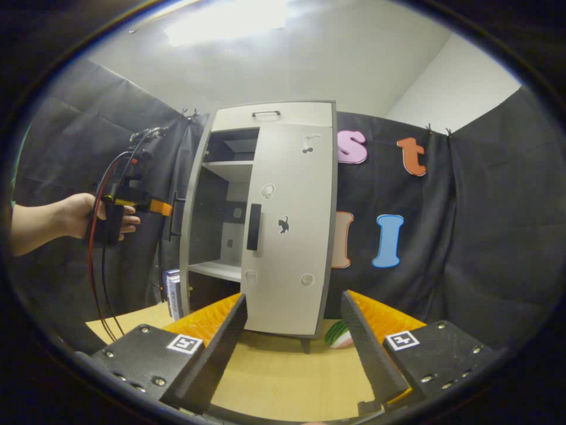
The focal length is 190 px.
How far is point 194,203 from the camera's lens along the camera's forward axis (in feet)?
2.076

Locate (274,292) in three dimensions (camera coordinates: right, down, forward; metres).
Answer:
(-0.028, 0.278, 0.534)

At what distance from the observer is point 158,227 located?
967 mm

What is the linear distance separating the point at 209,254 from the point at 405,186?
41.11 inches

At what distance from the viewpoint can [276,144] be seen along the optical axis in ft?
1.971

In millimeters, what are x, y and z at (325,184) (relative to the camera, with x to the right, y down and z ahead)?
(130, -97, 559)

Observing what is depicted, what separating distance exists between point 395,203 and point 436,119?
3.477 ft

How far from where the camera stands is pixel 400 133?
0.892 m

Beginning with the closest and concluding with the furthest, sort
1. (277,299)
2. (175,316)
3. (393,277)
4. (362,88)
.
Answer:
(277,299) → (175,316) → (393,277) → (362,88)

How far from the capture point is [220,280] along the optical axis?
799mm

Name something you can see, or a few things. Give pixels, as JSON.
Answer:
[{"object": "desk", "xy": [279, 378]}]

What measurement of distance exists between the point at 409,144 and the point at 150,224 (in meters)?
1.600

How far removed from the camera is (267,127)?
623 millimetres

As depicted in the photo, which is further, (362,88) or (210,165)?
(362,88)

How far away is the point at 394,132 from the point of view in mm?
898

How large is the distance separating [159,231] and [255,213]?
81.4 cm

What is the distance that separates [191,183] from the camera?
2.005 ft

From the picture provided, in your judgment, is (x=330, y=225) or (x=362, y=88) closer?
(x=330, y=225)
